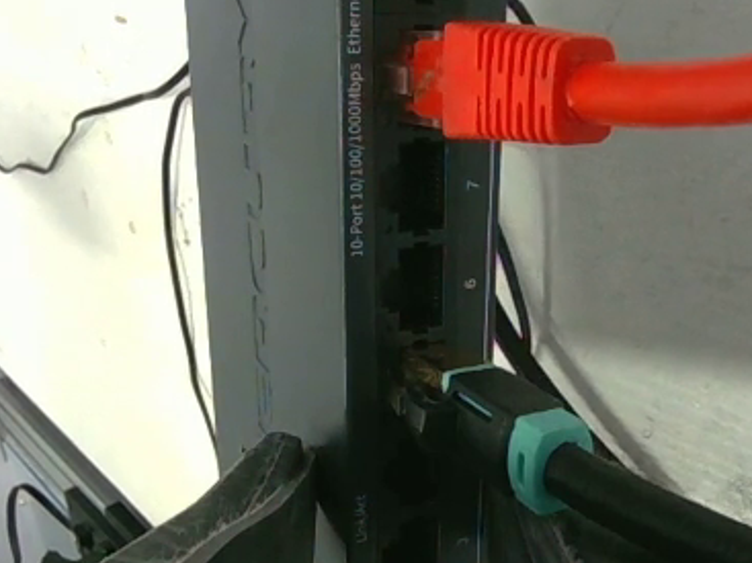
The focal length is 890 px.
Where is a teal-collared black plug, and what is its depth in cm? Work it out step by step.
Location: (515, 424)
Endpoints: (484, 470), (540, 389)
Size in pixels = sqrt((540 - 484)**2 + (470 - 389)**2) = 98 px
Real size ~ 1.3 cm
Distance from the camera = focal length * real size / size in pixels = 890 * 1.3 / 98 = 11.8 cm
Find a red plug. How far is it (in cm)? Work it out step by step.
Location: (484, 76)
Endpoints: (502, 139), (509, 24)
Size in pixels = sqrt((509 - 502)**2 + (139 - 24)**2) = 115 px
Real size ~ 1.2 cm
Distance from the camera = focal length * real size / size in pixels = 890 * 1.2 / 115 = 9.3 cm
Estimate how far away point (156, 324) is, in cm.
48.2
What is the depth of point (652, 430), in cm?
24.0
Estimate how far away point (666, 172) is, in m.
0.209
